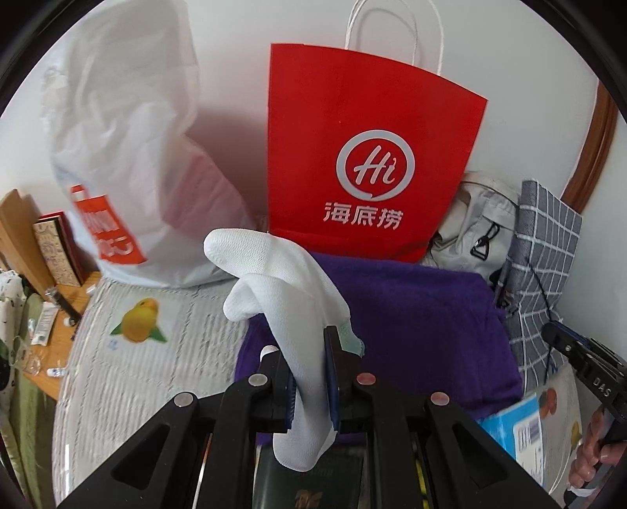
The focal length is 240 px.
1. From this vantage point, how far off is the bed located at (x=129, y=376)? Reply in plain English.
The estimated depth of the bed located at (x=129, y=376) from the camera is 20.0cm.
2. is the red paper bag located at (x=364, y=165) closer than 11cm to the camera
no
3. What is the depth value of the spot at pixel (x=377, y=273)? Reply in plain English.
The camera depth at the spot at pixel (x=377, y=273) is 31.0cm.
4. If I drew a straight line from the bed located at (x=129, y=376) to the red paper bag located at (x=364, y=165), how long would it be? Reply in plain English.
As the crow flies, the bed located at (x=129, y=376) to the red paper bag located at (x=364, y=165) is 35.0cm.
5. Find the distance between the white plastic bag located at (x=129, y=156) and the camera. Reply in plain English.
The range from the camera to the white plastic bag located at (x=129, y=156) is 12.8cm.
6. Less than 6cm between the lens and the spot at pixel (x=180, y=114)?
no
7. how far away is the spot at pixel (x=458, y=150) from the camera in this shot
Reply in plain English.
The depth of the spot at pixel (x=458, y=150) is 20.3cm.
